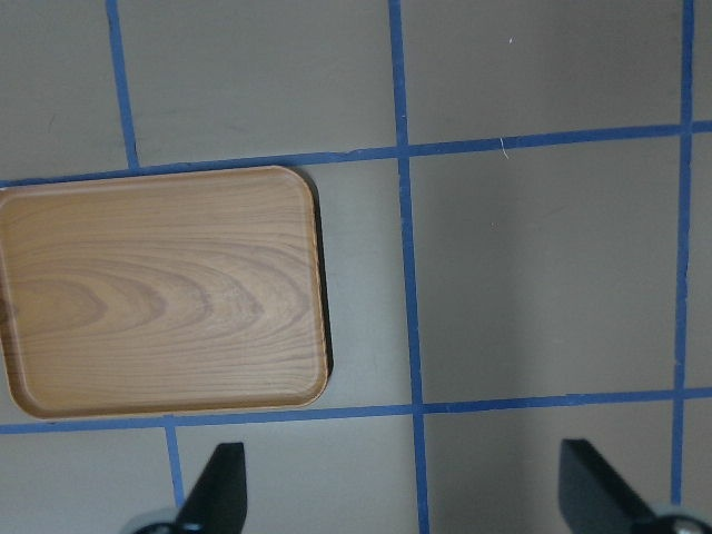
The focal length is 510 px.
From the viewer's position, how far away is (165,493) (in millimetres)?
516

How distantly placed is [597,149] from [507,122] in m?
0.081

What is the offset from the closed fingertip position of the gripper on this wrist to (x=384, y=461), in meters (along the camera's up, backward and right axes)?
(-0.131, -0.339, 0.011)

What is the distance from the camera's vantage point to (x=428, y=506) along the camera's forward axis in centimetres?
50.5

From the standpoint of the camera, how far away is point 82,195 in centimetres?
47.0

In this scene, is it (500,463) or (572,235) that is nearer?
(572,235)

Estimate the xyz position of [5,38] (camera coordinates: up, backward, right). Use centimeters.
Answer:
(20.2, -45.2, -31.5)

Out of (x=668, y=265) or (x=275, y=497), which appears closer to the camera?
(x=668, y=265)

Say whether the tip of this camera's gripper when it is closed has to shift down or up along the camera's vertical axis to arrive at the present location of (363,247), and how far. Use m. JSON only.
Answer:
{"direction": "up", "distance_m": 0.075}

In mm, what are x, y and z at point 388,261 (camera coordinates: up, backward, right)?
(4, -469, 25)

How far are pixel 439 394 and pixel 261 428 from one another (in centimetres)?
17.5

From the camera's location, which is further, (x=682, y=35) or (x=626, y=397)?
(x=626, y=397)

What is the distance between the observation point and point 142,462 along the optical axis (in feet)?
1.679

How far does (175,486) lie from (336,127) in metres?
0.386

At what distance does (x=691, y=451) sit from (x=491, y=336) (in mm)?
222

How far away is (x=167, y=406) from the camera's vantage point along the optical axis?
1.640 feet

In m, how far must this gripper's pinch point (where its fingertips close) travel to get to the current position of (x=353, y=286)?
0.316

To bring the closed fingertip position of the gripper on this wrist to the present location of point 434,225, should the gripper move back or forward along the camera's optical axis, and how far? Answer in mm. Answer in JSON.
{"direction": "forward", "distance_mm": 301}

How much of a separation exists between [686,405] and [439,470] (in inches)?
9.37

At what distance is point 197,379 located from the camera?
19.46 inches

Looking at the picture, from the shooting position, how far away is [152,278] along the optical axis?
0.480 meters

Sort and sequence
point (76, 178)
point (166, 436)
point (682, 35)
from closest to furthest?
point (682, 35)
point (76, 178)
point (166, 436)

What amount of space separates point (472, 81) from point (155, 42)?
0.909 ft

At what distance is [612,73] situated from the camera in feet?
1.424

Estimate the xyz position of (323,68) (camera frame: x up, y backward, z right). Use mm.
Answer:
(171, -445, -33)

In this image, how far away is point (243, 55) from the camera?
1.462ft

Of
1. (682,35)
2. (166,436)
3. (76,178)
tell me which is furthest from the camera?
(166,436)
